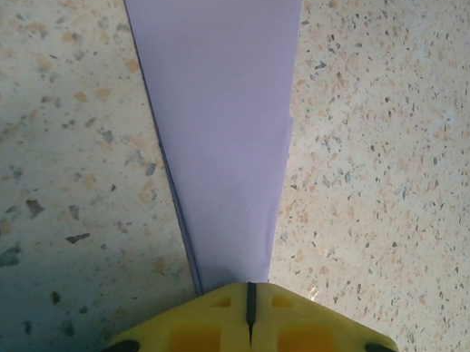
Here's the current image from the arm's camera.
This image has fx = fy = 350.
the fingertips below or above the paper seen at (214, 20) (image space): below
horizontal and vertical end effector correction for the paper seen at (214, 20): left: 0.4in; up: 2.6in
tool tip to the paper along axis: 1.2in
